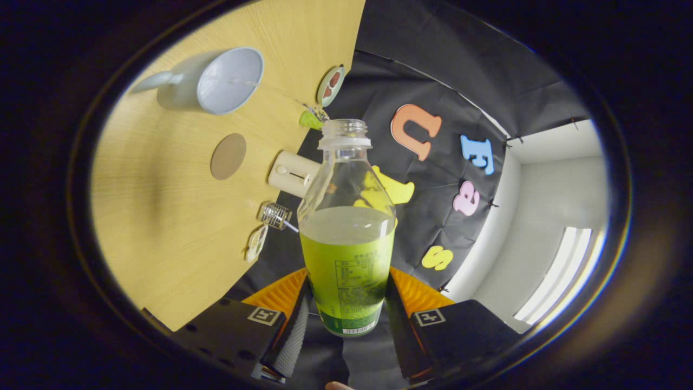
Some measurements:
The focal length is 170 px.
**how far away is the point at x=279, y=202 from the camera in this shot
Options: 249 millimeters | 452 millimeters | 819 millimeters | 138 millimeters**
819 millimeters

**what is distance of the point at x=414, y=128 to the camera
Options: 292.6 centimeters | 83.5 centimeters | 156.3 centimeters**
83.5 centimeters

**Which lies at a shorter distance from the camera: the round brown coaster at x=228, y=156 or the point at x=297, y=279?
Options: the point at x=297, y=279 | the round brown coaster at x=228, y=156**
the point at x=297, y=279

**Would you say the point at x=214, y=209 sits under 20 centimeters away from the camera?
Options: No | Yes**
No

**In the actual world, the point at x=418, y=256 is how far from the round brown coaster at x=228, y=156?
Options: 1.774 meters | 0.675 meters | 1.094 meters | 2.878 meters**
1.094 meters

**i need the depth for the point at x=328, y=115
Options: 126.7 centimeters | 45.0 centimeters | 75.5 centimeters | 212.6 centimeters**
75.5 centimeters

